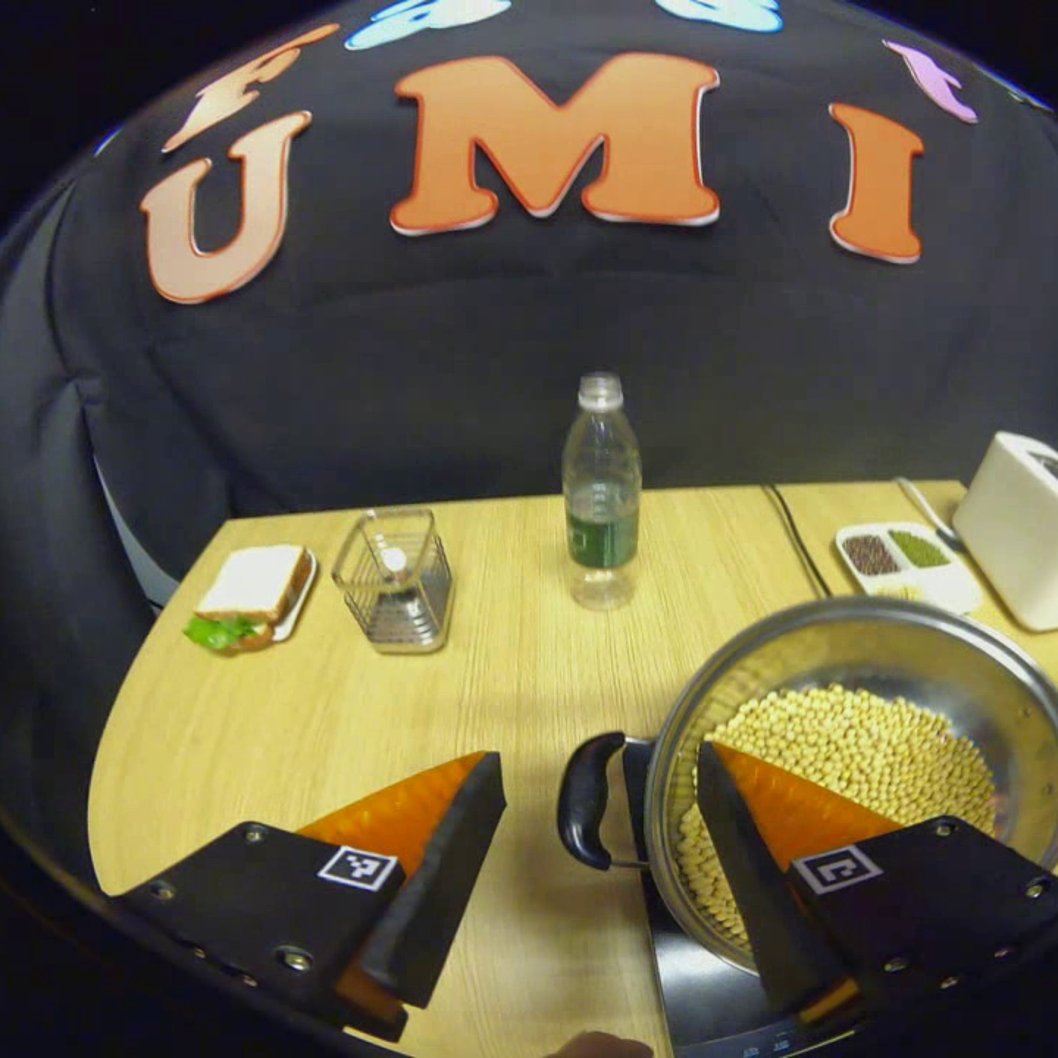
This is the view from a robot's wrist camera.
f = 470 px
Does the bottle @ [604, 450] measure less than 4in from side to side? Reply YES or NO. YES
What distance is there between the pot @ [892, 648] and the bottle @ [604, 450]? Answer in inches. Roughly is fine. Somewhere around 10in.
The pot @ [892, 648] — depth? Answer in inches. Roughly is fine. Around 10in.
